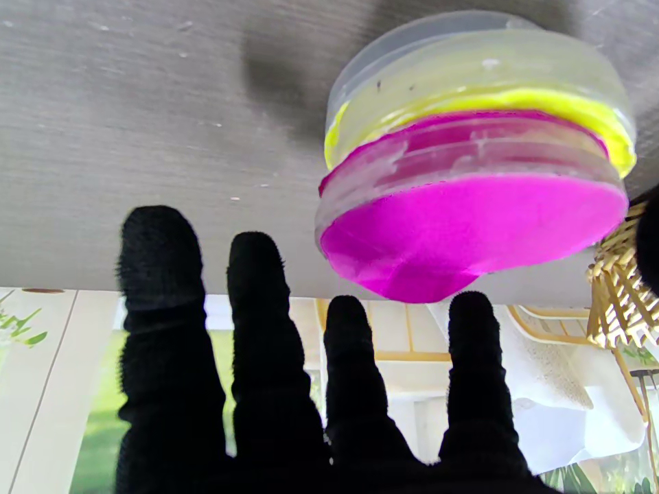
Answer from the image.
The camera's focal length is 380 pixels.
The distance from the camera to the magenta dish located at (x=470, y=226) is 9.5cm.
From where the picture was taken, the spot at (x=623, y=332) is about 19.4cm away.
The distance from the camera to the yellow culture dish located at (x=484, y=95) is 8.2cm.
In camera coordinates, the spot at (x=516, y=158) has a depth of 7.6cm.
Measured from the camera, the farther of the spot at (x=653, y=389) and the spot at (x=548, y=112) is the spot at (x=653, y=389).
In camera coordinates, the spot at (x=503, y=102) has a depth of 8.2cm.
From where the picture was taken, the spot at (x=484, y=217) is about 9.1cm away.
